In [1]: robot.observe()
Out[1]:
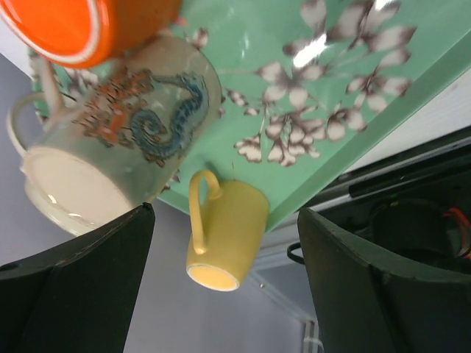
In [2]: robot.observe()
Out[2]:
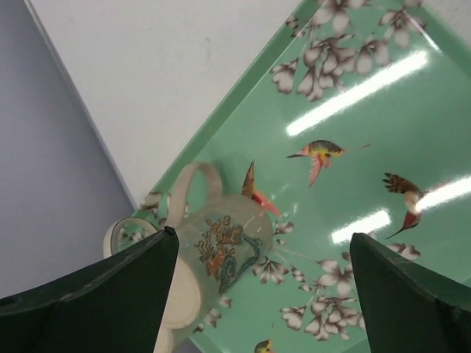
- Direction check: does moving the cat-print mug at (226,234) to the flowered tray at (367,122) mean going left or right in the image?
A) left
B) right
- B
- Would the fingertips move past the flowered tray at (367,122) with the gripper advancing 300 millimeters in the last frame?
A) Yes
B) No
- A
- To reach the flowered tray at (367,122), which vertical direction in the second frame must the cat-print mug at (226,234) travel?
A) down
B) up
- B
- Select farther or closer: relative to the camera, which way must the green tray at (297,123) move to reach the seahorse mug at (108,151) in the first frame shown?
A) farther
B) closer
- B
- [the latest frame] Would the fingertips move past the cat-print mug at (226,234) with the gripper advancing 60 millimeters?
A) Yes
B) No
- B
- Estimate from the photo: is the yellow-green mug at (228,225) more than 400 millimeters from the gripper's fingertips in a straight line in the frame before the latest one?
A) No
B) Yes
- A
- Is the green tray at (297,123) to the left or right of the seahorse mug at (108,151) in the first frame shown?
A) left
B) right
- B
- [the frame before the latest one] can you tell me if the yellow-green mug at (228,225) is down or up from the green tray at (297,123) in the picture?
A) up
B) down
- B
